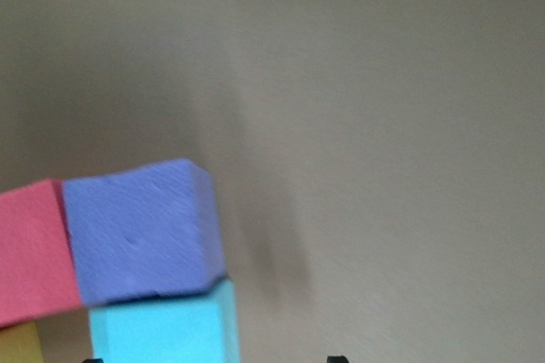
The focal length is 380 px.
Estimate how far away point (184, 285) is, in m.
0.16
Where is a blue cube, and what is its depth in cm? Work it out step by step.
Location: (143, 224)
Edges: (134, 170), (154, 296)
Apparent size = √((154 - 134)² + (296 - 170)²) = 128 px
Actual size ≈ 5.6 cm
Depth = focal length × actual size / apparent size = 380 × 5.6 / 128 = 16.6 cm
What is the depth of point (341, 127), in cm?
21.7
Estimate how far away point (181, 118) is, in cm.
22.4
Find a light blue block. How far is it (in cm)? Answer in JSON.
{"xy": [168, 351], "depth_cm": 16.2}
